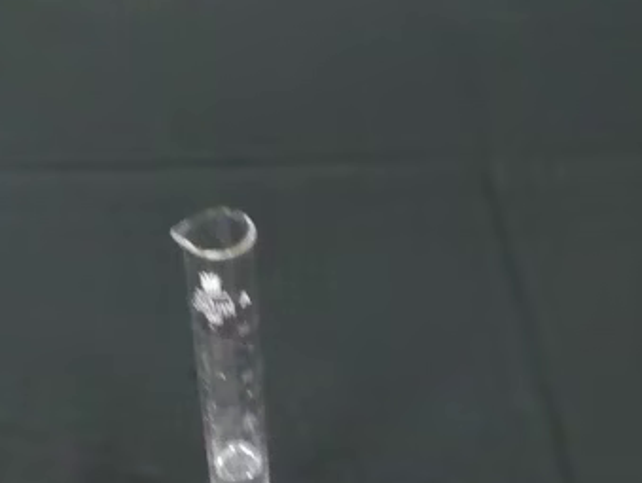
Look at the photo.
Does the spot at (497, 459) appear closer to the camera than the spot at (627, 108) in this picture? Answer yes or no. Yes
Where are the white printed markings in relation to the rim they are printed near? Just below the rim
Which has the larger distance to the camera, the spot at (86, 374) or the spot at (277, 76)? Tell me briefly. The spot at (277, 76), by depth.
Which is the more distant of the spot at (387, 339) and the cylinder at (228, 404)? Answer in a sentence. That's the spot at (387, 339).
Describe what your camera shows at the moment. A clear glass vessel with a pouring lip and white printed markings stands out against a plain, dark grey-green background. Its lower end runs out of the bottom of the frame. Faint dark lines, like creases or seams, cross the background.
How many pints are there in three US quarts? Three US quarts make six US pints.
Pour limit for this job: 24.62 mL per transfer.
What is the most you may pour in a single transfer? You may pour at most 24.62 mL per transfer.
